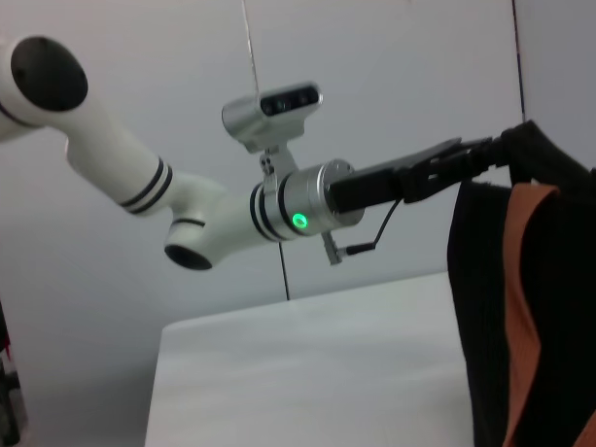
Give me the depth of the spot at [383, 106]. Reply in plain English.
The distance between the lens and the spot at [383, 106] is 889 mm.
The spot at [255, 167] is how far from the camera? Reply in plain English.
The distance from the camera to the spot at [255, 167] comes out to 861 mm.
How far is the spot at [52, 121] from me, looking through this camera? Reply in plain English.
Judging by eye, the spot at [52, 121] is 484 mm from the camera.
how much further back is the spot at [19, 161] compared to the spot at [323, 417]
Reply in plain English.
The spot at [19, 161] is farther from the camera than the spot at [323, 417] by 296 mm.
